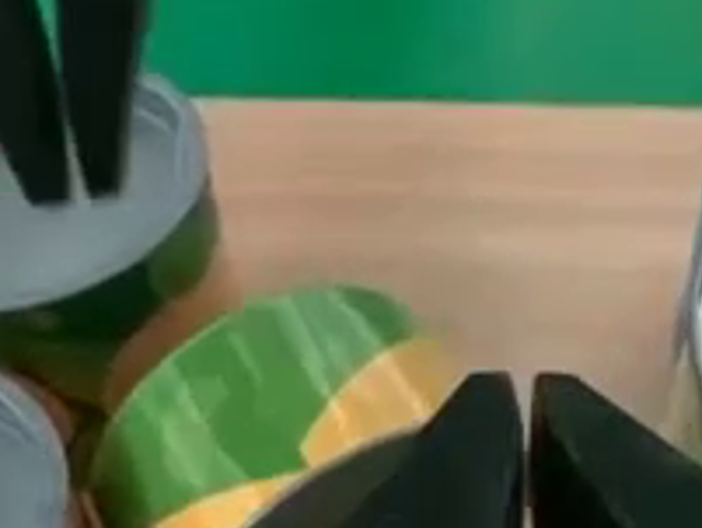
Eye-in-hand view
Query: I want to know how far pixel column 368, row 365 is from the camera.
1) 0.26m
2) 0.17m
Result: 2) 0.17m
Query: Find which of pixel column 448, row 26 and pixel column 186, row 421 lies farther from the camera.
1) pixel column 448, row 26
2) pixel column 186, row 421
Result: 1) pixel column 448, row 26
Query: checking depth order, pixel column 96, row 194 or pixel column 469, row 12 nearer the camera?
1) pixel column 96, row 194
2) pixel column 469, row 12
Result: 1) pixel column 96, row 194
Query: Depth to pixel column 616, row 396, please.
1) 0.14m
2) 0.23m
Result: 2) 0.23m
Query: Please compute the straight-line distance between pixel column 186, row 421 and pixel column 448, row 26.
1) 0.26m
2) 0.93m
3) 0.49m
4) 0.14m
Result: 1) 0.26m
